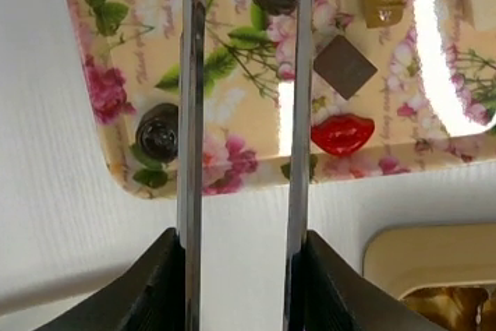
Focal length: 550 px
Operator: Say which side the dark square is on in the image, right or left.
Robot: right
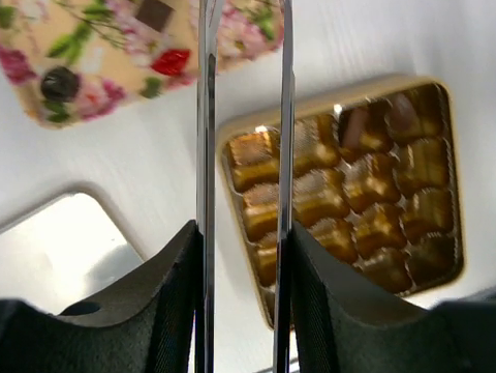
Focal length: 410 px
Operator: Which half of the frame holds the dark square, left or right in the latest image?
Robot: left
